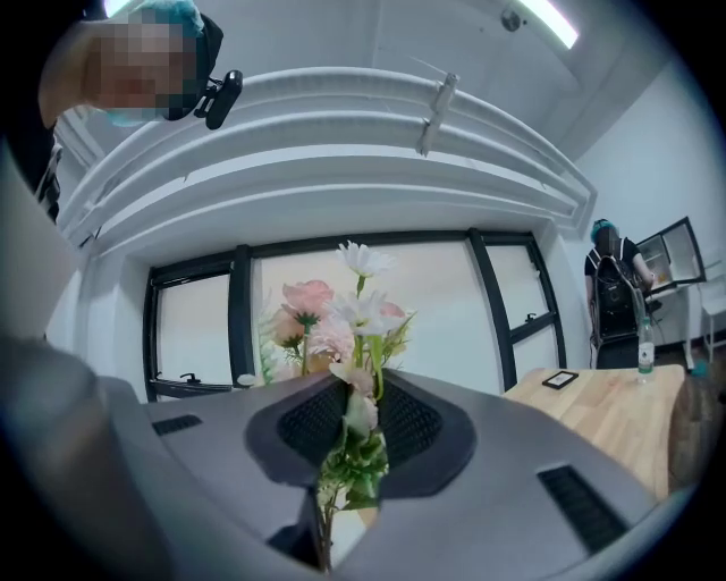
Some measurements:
<question>Determine whether the point at (423, 309) is positioned farther from the camera than the point at (520, 272). Return JSON.</question>
<answer>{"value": false}</answer>
<question>For the point at (436, 365) and the point at (355, 161), whose distance to the camera is larger? Return JSON.</question>
<answer>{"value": "point at (436, 365)"}</answer>
<question>Please tell me the depth of the point at (506, 279) as seen from the camera. Answer in centimetres. Return JSON.</question>
<answer>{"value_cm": 123.1}</answer>
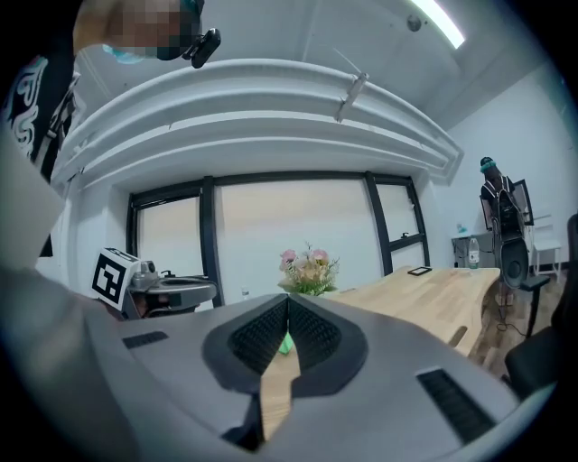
<question>Determine whether the point at (396, 199) is positioned farther from the camera than the point at (259, 281). Return JSON.</question>
<answer>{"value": true}</answer>
<question>For the point at (194, 231) and the point at (345, 256), whose distance to the camera is larger? Return JSON.</question>
<answer>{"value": "point at (345, 256)"}</answer>
<question>Please tell me the depth of the point at (415, 207) as seen from the camera. Answer in centimetres. Return JSON.</question>
<answer>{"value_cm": 156.2}</answer>
